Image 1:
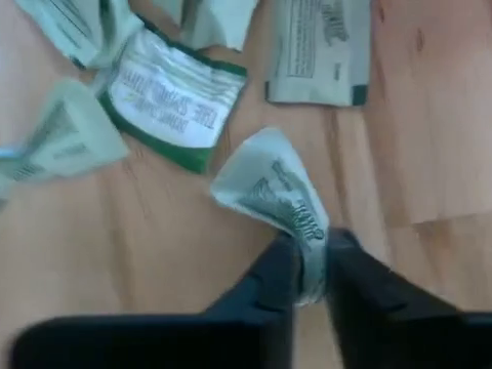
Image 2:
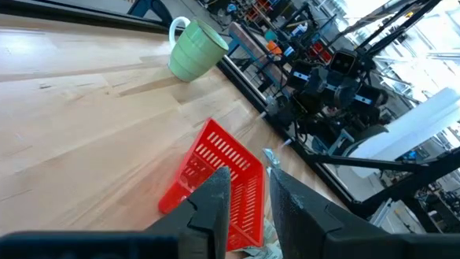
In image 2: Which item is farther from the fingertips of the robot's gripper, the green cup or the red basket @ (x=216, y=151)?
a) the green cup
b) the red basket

a

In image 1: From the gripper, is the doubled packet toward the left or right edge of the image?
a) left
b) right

a

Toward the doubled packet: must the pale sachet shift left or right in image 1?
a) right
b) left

b

